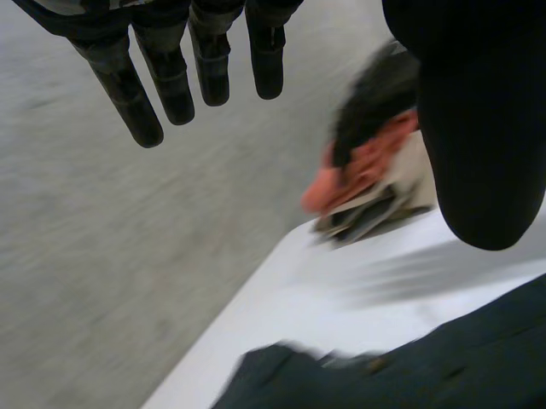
[INFO] foreground pick, point <377, 276> vs point <121, 359>: point <377, 276>
[INFO] foreground pick, point <38, 172> vs point <64, 393>: point <64, 393>
[INFO] foreground pick, point <348, 286> vs point <226, 122>: point <348, 286>
[INFO] depth reading for point <408, 258>: 16.8 inches
[INFO] d(point <408, 258>, point <38, 172>): 25.5 inches
[INFO] point <121, 359> to point <377, 276> straight line: 18.7 inches
